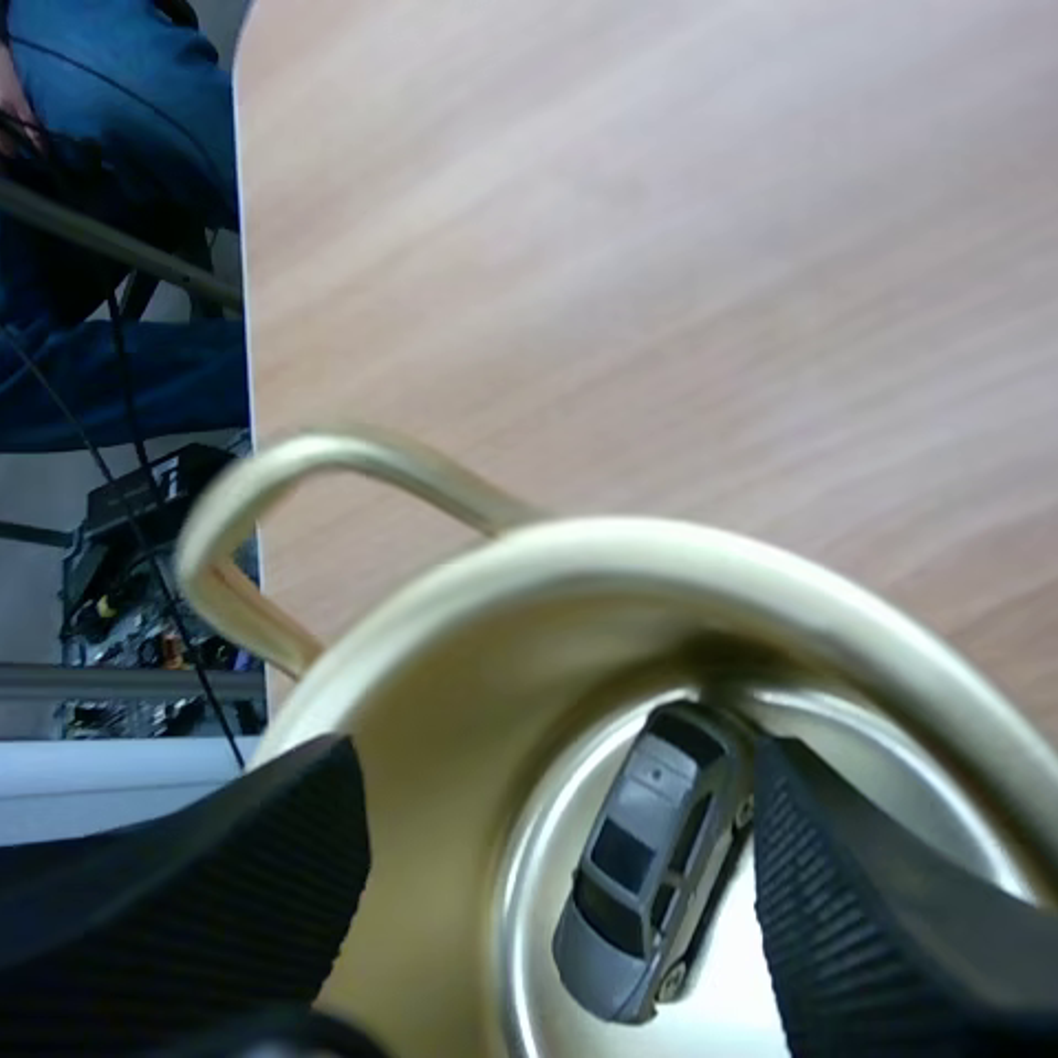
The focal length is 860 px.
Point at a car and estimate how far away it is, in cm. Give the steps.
Position in the image: (675, 816)
Edges: (594, 1015), (717, 709)
Apparent size = √((717 − 594)² + (1015 − 709)²) = 330 px
True size ≈ 6.5 cm
Distance = focal length × true size ÷ apparent size = 860 × 6.5 ÷ 330 = 16.9 cm
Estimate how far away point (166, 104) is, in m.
0.819
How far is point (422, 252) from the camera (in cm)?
26.6
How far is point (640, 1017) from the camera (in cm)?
16.7
